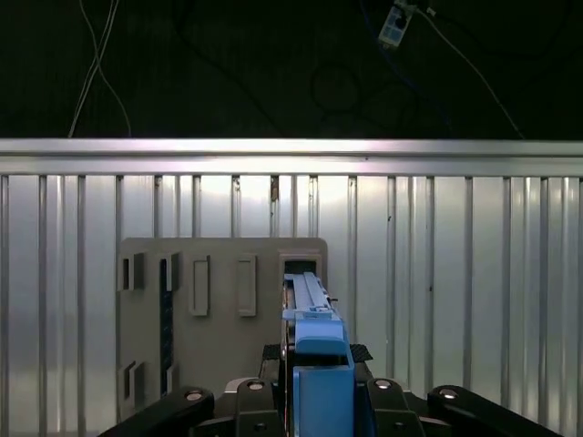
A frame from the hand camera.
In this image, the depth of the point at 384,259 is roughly 14.5 in.
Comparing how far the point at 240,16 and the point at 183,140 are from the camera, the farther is the point at 240,16.
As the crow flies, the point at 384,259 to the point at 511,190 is 5.9 in.
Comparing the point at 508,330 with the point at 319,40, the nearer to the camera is the point at 508,330.
